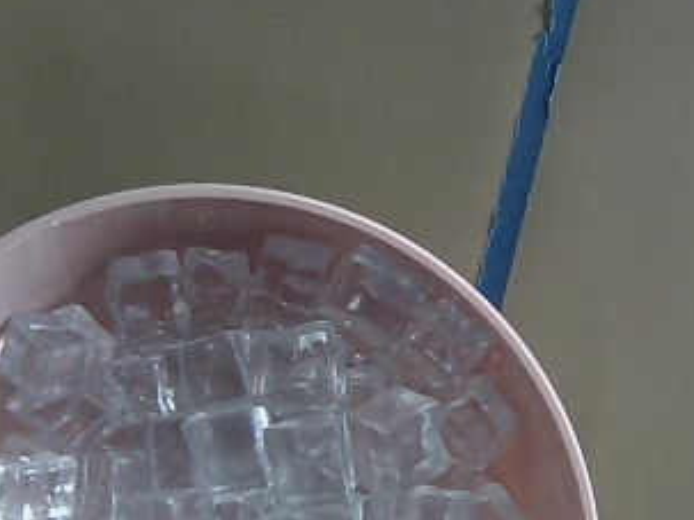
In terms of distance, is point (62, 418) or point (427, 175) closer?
point (62, 418)

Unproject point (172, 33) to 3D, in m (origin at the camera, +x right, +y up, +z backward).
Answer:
(-0.058, 0.077, -0.372)

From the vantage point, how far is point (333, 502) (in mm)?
312

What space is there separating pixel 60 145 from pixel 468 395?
170 millimetres

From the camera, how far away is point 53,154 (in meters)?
0.379

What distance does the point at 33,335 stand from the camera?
0.323 meters

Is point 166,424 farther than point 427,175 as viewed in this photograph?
No

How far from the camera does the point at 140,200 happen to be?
27.5 centimetres

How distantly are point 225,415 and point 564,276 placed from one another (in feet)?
0.410

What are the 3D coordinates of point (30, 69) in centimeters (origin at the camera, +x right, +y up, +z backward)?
(-10.7, 6.5, -37.9)

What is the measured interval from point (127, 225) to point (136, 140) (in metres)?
0.086

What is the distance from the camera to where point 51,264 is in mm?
304

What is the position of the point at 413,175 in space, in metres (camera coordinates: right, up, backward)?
(0.023, 0.029, -0.364)

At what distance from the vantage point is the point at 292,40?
0.367 m

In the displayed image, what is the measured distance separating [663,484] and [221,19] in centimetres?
22.1

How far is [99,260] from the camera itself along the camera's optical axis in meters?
0.318

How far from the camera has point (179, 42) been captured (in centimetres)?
37.2

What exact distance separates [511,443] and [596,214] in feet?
0.295

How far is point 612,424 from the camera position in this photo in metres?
0.358

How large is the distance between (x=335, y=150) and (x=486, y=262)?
0.064m
